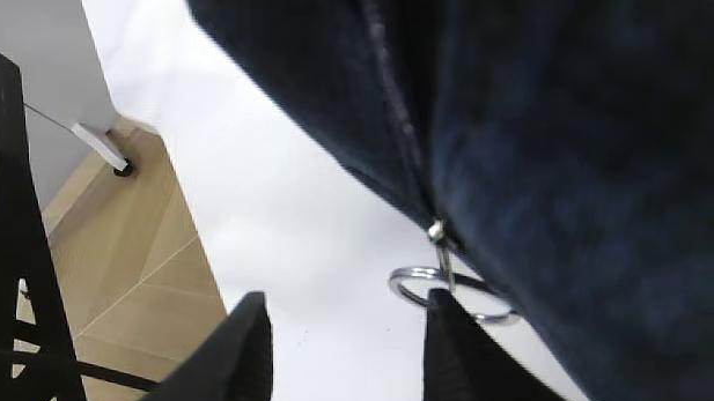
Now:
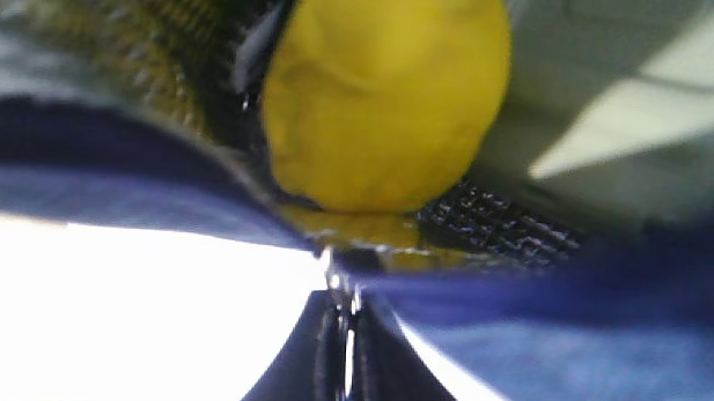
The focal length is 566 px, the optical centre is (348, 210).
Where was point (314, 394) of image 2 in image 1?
on the gripper
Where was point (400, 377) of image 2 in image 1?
on the gripper
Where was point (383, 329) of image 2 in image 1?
on the gripper
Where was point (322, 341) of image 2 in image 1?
on the gripper
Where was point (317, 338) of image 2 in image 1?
on the gripper
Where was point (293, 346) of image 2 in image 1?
on the gripper
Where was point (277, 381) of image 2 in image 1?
on the gripper
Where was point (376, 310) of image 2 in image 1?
on the gripper
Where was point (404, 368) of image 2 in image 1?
on the gripper
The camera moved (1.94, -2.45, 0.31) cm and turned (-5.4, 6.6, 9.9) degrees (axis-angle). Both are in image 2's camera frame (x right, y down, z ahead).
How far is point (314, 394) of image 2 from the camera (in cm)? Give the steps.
In image 1: it moves with the camera, so can't triangulate
Depth ~ 7.9 cm
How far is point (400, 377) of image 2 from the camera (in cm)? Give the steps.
In image 1: it moves with the camera, so can't triangulate
Depth ~ 8.4 cm
